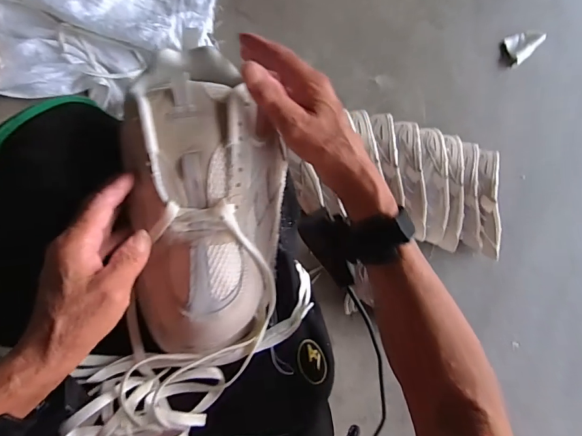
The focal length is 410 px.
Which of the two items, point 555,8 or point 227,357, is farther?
point 555,8

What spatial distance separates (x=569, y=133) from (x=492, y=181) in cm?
46.3

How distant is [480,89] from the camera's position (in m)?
1.047

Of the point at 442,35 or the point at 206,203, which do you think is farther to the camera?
the point at 442,35

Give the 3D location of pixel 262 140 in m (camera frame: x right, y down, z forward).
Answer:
(-0.024, -0.067, 0.352)

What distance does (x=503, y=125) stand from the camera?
1.054m

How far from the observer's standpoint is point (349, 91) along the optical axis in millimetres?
941

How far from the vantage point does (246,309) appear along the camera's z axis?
0.342 m

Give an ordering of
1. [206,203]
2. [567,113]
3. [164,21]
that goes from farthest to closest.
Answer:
[567,113] → [164,21] → [206,203]

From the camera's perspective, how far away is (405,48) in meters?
0.982

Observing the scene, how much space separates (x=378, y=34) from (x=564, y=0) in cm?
51.2

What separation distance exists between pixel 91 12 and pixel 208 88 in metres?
0.672

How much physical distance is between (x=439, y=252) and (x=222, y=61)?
0.784 meters

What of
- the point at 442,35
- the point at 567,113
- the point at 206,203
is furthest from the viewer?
the point at 567,113

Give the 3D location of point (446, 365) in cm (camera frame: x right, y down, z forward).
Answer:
(12.1, 11.5, 32.2)

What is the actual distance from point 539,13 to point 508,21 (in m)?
0.085

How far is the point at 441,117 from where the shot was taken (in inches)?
39.87

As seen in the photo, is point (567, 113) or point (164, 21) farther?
point (567, 113)

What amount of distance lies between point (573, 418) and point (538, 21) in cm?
103.0

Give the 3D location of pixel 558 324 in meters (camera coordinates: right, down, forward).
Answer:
(0.702, 0.280, 1.083)

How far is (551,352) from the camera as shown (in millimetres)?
1077

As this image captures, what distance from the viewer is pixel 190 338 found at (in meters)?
0.330

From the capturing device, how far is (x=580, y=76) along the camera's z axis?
42.90 inches
